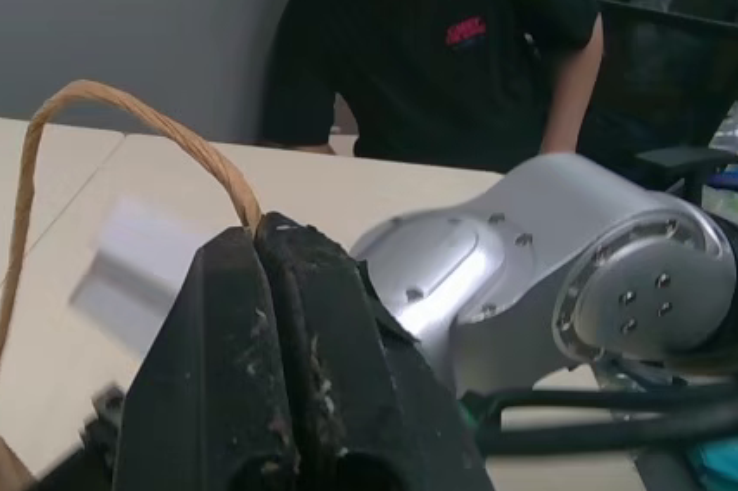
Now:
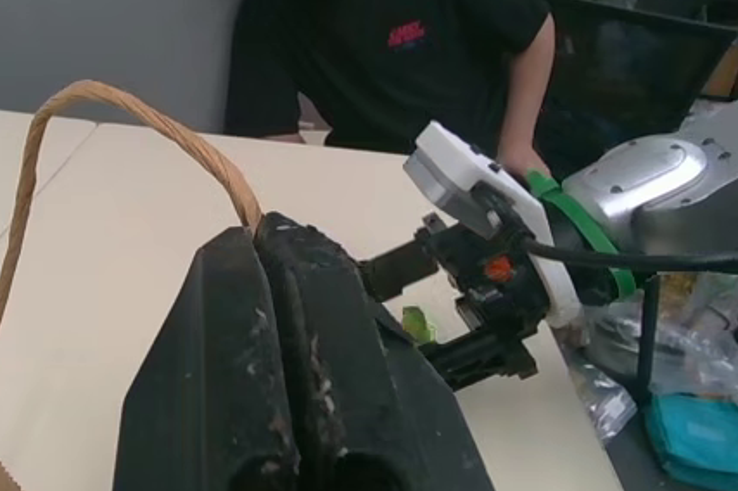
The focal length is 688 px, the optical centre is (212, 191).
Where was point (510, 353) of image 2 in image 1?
moved
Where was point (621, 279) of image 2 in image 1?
moved
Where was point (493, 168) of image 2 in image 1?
moved
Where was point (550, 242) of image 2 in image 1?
moved
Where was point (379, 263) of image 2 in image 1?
moved
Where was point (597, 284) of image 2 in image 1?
moved
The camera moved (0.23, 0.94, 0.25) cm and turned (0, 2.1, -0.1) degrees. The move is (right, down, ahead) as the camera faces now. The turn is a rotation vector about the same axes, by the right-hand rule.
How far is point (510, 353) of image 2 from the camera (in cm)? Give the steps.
Match in image 1: it moved, so can't triangulate
Depth: about 29.8 cm
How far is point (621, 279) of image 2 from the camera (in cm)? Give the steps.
Match in image 1: it moved, so can't triangulate
Depth: about 28.9 cm
